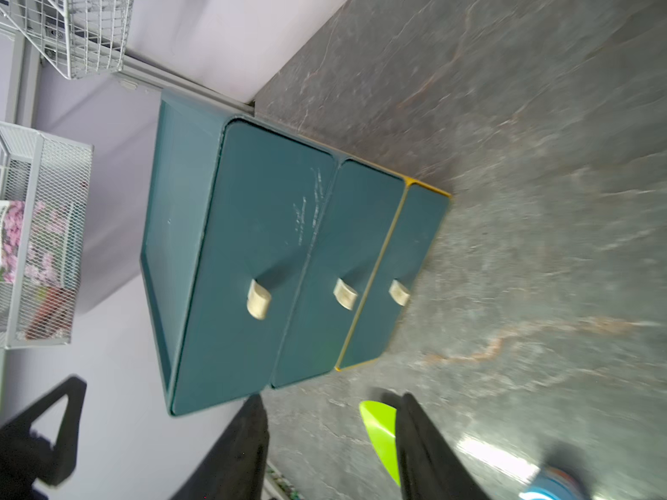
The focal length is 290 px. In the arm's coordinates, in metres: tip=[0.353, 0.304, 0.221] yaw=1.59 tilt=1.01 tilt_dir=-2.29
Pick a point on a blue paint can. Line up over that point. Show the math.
Blue paint can: pixel (554, 493)
Where the gripper would land: (529, 345)
Gap right in the picture ≈ 0.014 m
Gap up in the picture ≈ -0.083 m
Picture right, in the arm's axes = (cos(yaw), sin(yaw)) = (cos(1.59), sin(1.59)) = (-0.019, 1.000)
Picture up, in the arm's axes = (-sin(yaw), cos(yaw)) = (-1.000, -0.019)
Move = gap right * picture right + gap up * picture up = 0.014 * (-0.019, 1.000) + (-0.083) * (-1.000, -0.019) = (0.083, 0.016) m
New position = tip + move = (0.353, 0.304) + (0.083, 0.016) = (0.436, 0.320) m
Length of the move = sqrt(0.083^2 + 0.016^2) = 0.085 m
Lined up already (within 0.02 m)? 0.085 >= 0.02, so no
